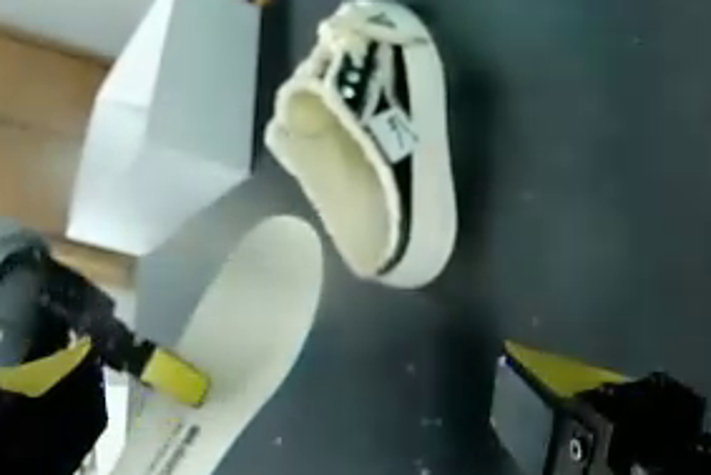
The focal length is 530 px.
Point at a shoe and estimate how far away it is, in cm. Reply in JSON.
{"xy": [360, 114], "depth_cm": 35.5}
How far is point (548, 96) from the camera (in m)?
0.32
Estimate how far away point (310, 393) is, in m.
0.43
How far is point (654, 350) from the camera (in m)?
0.21
